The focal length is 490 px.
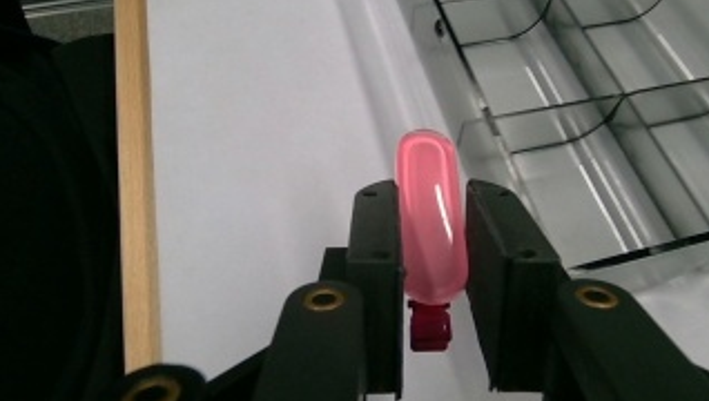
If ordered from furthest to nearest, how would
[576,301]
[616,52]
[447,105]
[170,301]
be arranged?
[616,52]
[447,105]
[170,301]
[576,301]

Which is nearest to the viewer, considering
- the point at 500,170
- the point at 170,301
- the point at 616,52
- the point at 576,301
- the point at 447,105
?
the point at 576,301

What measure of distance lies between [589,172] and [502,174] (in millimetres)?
61

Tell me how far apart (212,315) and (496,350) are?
101mm

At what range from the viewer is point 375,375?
0.078 m

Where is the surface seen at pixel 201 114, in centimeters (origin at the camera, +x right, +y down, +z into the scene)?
(-5.9, -3.3, 19.1)

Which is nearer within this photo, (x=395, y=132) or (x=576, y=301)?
(x=576, y=301)

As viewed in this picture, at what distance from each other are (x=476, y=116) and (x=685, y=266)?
0.076 meters

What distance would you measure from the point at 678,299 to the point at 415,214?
0.114 m

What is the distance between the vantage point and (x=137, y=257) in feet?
0.539

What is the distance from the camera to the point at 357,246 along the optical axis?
0.080 m

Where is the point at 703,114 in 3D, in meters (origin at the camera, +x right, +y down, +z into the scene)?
(0.142, -0.035, 0.185)

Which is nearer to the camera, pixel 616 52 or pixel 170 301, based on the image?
pixel 170 301

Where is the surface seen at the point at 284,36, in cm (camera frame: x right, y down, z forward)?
(-3.0, -7.1, 21.2)

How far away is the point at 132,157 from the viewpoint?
18.2cm

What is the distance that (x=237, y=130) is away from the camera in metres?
0.188

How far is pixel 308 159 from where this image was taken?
0.181 m

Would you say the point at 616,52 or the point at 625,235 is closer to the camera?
the point at 625,235

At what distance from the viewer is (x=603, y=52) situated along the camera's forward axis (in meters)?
0.205

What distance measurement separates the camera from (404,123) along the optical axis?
18.8cm

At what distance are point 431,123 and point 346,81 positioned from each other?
0.131 ft

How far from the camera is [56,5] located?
1157 millimetres

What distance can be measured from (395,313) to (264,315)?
86 mm
